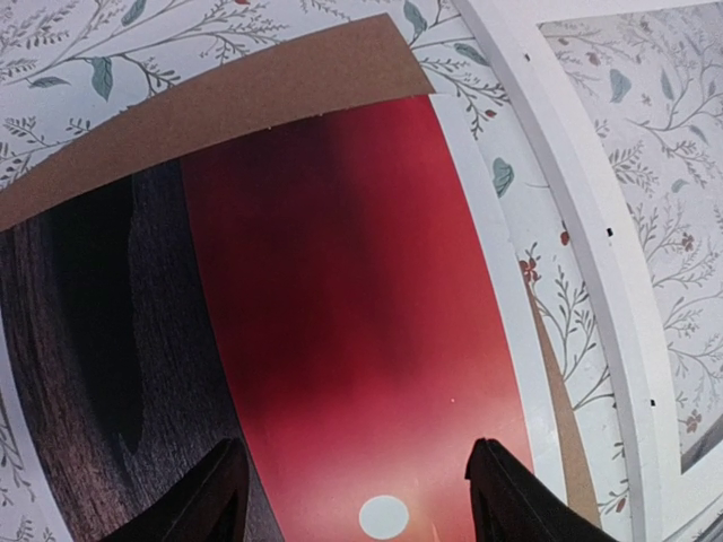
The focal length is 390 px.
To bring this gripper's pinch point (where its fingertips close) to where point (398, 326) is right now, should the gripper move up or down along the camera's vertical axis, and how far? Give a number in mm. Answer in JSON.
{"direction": "up", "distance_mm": 24}

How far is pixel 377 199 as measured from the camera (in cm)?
17.6

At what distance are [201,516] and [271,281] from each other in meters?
0.114

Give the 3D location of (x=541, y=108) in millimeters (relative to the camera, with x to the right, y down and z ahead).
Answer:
(98, -84, 179)

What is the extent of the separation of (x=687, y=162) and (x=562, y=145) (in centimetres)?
13.1

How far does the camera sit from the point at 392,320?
170 mm

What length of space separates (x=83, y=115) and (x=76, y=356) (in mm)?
135

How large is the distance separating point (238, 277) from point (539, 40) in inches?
8.92

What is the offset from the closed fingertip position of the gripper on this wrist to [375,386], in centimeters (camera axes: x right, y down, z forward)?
(0.7, 0.2, 7.3)

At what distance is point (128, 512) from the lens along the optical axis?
5.86 inches

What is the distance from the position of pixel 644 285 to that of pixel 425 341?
141 millimetres

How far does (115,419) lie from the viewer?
155mm

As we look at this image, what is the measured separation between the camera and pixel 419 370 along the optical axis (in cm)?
16.9

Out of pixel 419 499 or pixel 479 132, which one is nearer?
pixel 419 499

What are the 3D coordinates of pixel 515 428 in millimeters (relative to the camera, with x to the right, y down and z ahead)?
(78, 81, 168)

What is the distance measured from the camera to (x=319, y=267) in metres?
0.170

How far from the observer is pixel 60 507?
14.5cm

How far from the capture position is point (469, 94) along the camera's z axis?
0.618 ft

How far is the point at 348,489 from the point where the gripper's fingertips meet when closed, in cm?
8.5

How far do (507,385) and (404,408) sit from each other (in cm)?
5.2

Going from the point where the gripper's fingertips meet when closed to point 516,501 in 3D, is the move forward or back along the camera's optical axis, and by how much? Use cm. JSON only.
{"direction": "back", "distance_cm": 3.1}

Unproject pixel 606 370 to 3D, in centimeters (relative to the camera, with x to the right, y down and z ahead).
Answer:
(13.7, 5.8, 17.7)

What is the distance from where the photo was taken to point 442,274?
174mm
